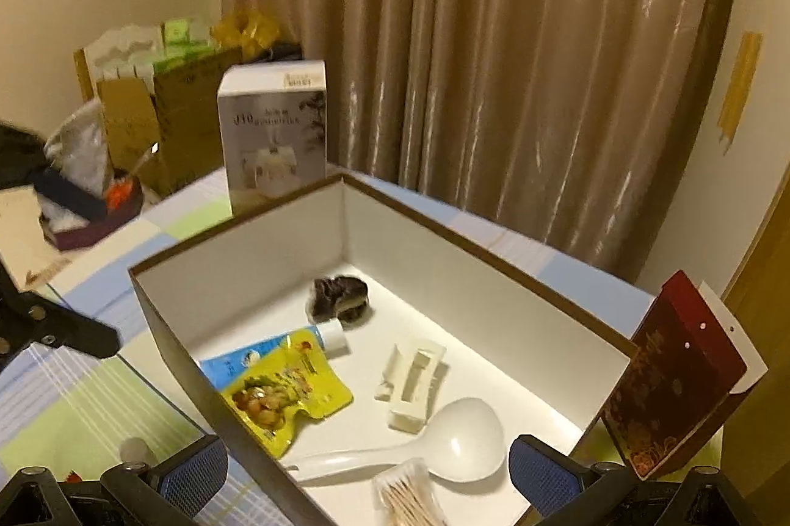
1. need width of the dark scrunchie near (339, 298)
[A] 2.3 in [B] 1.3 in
[A]
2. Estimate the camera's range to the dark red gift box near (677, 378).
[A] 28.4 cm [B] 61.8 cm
[A]
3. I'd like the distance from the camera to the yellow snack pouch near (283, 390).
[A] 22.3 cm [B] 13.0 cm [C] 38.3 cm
[C]
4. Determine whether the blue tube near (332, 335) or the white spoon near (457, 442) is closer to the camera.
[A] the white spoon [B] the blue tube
[A]
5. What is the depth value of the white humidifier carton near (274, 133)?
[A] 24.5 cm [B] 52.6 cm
[B]
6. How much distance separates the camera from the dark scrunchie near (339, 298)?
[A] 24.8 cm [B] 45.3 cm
[B]
